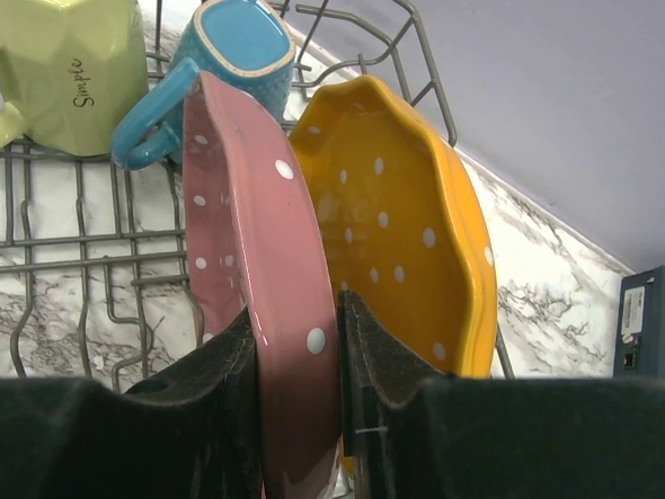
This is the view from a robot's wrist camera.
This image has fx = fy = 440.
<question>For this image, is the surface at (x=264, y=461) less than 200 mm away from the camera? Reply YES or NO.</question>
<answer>YES.</answer>
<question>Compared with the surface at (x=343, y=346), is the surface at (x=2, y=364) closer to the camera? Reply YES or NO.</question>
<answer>NO.</answer>
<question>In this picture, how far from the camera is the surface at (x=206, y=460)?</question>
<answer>62 mm.</answer>
